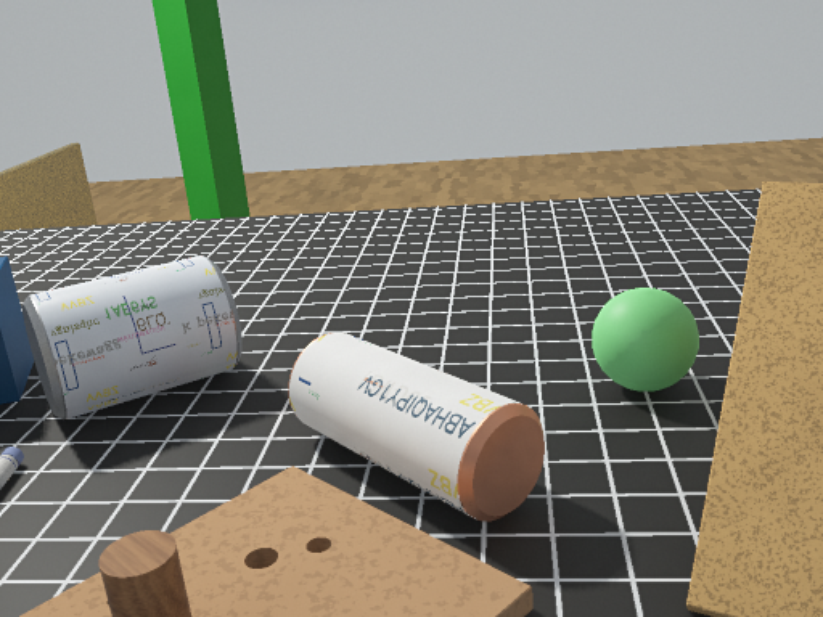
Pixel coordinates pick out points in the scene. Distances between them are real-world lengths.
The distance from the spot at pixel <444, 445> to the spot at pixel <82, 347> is 225 mm.
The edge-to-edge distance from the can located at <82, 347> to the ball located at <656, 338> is 206 mm.
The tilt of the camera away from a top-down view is 69 degrees.
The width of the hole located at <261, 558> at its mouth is 14 mm.
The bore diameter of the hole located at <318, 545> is 11 mm.
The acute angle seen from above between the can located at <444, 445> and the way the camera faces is 39 degrees.
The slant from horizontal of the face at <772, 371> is 38 degrees.
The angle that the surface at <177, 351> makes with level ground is 85 degrees.
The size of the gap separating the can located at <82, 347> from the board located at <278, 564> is 123 mm.
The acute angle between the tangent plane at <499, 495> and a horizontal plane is 90 degrees.
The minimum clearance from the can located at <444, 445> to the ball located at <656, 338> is 87 mm.
